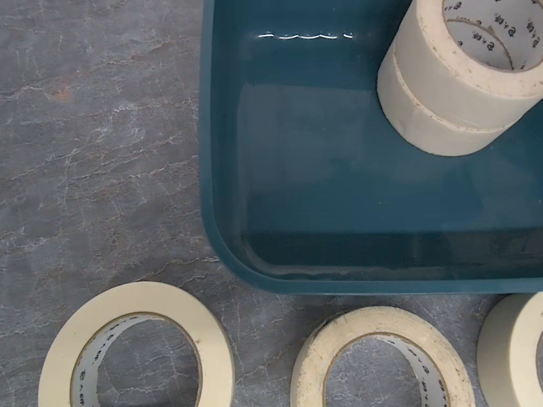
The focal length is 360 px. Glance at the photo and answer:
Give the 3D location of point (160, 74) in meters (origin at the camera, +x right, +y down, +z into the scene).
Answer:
(-0.099, -0.106, 0.325)

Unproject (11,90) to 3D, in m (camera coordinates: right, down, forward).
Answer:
(-0.223, -0.089, 0.309)

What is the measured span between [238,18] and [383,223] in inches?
7.75

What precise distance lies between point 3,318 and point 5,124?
0.152 meters

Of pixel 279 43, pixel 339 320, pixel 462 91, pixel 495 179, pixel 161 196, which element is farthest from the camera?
pixel 279 43

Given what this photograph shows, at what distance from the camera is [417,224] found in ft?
0.944

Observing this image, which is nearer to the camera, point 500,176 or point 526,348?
point 526,348

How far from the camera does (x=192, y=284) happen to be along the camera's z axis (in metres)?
0.263

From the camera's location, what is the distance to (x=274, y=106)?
12.39 inches

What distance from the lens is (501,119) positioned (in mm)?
267

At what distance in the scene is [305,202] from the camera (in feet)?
0.943

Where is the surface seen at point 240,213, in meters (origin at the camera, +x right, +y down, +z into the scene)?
(-0.024, 0.009, 0.279)

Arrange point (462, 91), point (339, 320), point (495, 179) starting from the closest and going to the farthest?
point (339, 320), point (462, 91), point (495, 179)

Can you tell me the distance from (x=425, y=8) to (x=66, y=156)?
28.9cm

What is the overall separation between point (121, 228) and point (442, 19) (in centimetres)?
27.0

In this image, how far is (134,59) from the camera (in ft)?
1.079

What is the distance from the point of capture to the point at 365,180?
29.7 centimetres

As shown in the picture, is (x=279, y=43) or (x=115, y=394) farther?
(x=279, y=43)

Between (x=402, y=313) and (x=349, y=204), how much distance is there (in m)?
0.092

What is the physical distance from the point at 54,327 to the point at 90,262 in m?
0.050

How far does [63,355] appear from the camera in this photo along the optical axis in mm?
208

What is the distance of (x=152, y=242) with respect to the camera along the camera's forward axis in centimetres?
27.2
